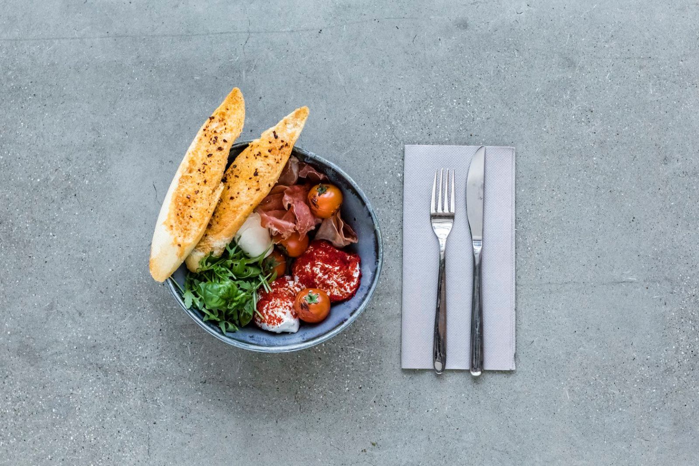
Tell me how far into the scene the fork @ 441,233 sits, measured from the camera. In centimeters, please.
around 71.4 centimeters
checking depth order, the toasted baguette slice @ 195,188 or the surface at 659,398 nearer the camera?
the toasted baguette slice @ 195,188
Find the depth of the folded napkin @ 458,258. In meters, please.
around 0.720 meters
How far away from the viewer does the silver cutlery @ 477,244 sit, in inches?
around 28.1 inches
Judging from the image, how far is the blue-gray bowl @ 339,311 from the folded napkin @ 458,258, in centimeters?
around 13.0 centimeters
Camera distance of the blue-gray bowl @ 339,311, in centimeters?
around 67.4 centimeters
